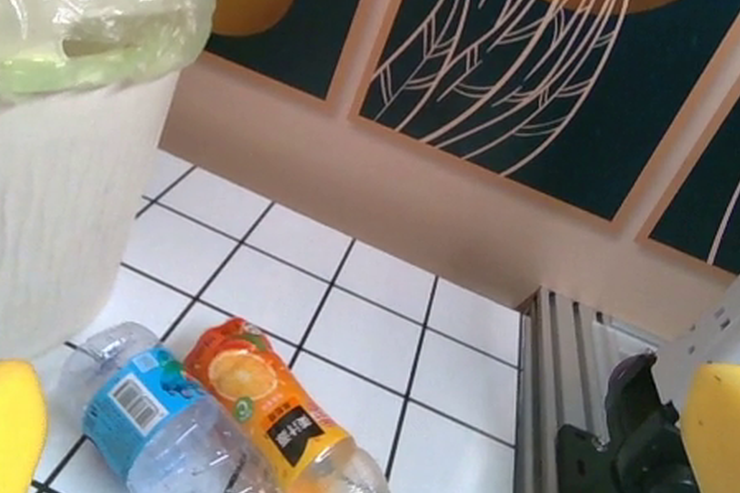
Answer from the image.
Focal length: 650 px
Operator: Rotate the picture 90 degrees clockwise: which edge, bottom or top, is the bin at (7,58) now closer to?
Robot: top
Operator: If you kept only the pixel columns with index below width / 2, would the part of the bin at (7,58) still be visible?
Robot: yes
